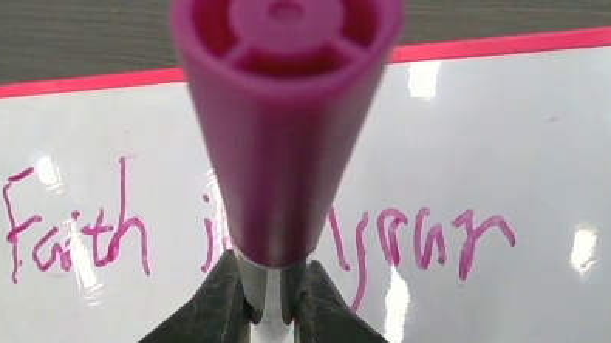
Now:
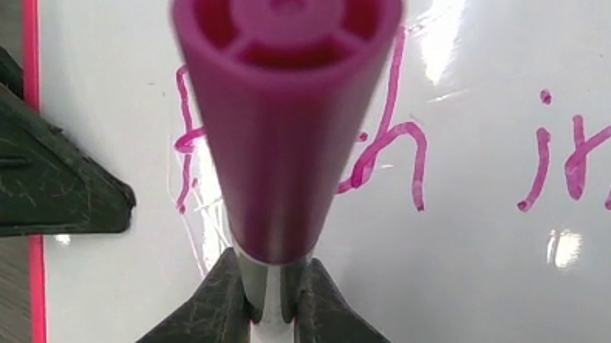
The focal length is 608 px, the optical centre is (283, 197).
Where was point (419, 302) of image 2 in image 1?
hidden
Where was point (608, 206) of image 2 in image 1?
hidden
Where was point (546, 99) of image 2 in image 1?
hidden
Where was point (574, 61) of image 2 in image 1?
hidden
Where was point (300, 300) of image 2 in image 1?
on the gripper
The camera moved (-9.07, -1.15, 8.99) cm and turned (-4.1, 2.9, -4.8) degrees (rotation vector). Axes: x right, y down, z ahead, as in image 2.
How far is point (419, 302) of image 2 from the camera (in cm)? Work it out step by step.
In image 1: hidden, so can't triangulate
Depth by eye ≈ 17.6 cm
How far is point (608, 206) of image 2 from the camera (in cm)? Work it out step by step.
In image 1: hidden, so can't triangulate
Depth by eye ≈ 15.9 cm
